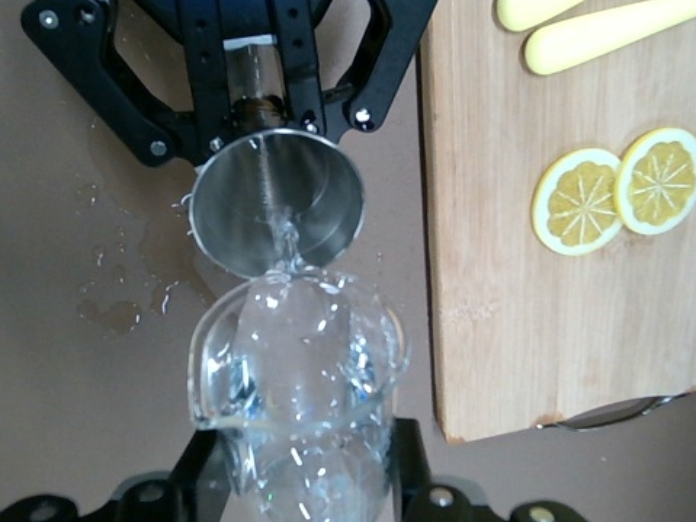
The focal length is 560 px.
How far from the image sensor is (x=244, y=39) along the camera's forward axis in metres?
0.158

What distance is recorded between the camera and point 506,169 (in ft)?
0.929

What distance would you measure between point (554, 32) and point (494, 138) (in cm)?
5.4

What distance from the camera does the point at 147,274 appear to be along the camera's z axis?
0.952ft

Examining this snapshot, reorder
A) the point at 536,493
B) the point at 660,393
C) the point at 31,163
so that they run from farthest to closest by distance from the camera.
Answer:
1. the point at 536,493
2. the point at 660,393
3. the point at 31,163

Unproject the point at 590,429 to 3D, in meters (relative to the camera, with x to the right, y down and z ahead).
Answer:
(0.165, 0.114, 0.382)

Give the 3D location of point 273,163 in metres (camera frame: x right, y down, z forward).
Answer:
(-0.019, -0.026, 0.147)

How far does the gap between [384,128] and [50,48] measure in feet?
0.543

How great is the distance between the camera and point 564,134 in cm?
28.1

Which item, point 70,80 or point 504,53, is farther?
point 504,53

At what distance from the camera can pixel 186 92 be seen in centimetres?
26.0

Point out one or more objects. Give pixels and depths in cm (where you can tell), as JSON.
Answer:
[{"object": "glass", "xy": [297, 416]}, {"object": "jigger", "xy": [278, 205], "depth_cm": 15.5}]

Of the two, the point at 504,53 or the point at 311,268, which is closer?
the point at 311,268

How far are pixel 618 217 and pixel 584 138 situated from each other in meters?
0.050

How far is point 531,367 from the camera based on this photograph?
336 millimetres

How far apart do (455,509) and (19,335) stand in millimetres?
261

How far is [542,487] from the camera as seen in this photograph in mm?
403

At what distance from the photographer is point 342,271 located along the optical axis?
308 mm
